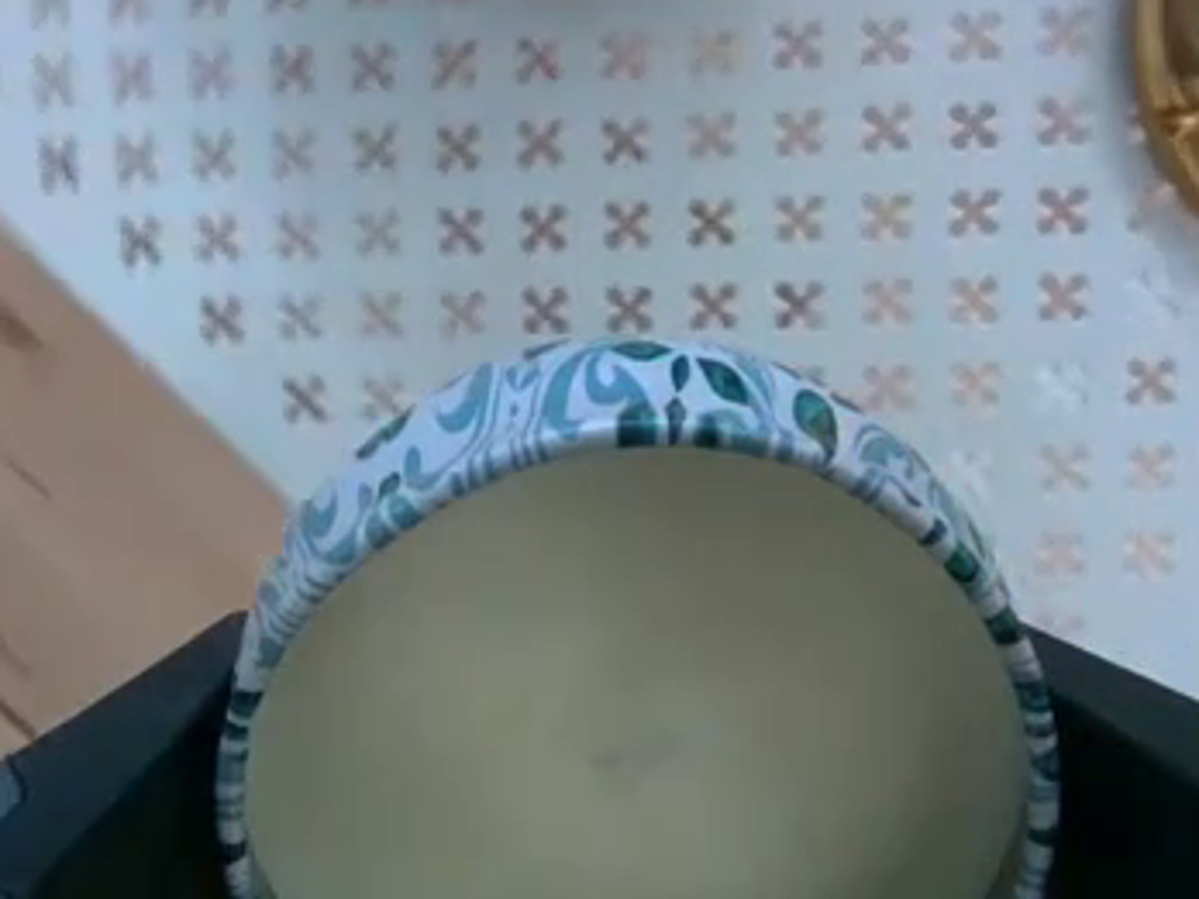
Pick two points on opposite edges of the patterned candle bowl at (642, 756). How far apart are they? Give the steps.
Real size ≈ 5.8 cm
Edge pixels: (229, 723), (1049, 723)
Apparent size = 1049 − 229 = 820 px
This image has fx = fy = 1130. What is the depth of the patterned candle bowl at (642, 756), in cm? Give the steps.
Depth = focal length × real size / apparent size = 1130 × 5.8 / 820 = 8.0 cm
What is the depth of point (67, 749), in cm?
7.6
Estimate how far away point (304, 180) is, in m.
0.150
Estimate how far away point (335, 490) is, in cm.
7.9
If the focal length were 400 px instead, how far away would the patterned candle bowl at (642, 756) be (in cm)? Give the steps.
Depth = focal length × real size / apparent size = 400 × 5.8 / 820 = 2.8 cm
